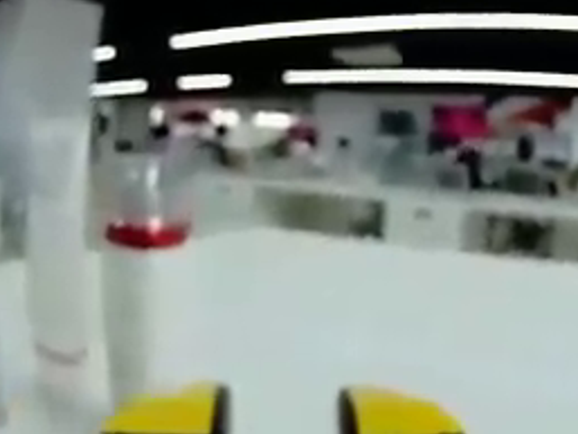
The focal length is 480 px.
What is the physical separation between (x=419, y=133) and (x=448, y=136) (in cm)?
30.3

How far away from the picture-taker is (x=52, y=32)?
3721mm

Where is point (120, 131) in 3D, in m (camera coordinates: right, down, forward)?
(-1.786, -0.885, 4.776)

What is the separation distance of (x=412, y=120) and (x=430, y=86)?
404 millimetres

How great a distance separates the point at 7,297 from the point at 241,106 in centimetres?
467.6

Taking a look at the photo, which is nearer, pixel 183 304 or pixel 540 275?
pixel 183 304

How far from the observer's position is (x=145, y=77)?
487.8 centimetres

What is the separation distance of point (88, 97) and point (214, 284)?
4132 mm

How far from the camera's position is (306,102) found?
4.91 metres

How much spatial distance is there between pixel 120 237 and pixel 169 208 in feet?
0.10

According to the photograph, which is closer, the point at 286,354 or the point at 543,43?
the point at 286,354

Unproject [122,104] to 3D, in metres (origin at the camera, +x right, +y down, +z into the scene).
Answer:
(-1.769, -1.174, 4.752)

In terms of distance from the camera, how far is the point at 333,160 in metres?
4.92

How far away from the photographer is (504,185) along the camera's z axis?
3.89 m

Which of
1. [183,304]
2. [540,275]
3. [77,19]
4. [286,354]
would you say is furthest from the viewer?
[77,19]

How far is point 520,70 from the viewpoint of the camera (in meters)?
4.28

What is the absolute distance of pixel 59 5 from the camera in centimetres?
373.5

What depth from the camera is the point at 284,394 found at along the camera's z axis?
351mm

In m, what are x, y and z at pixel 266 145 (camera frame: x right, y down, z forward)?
(-0.233, -0.743, 4.895)

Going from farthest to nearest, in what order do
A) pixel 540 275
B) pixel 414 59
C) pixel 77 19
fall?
1. pixel 414 59
2. pixel 77 19
3. pixel 540 275

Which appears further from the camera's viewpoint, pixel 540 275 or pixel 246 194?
pixel 246 194

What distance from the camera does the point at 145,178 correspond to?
0.24m

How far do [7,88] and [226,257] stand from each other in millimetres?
3731
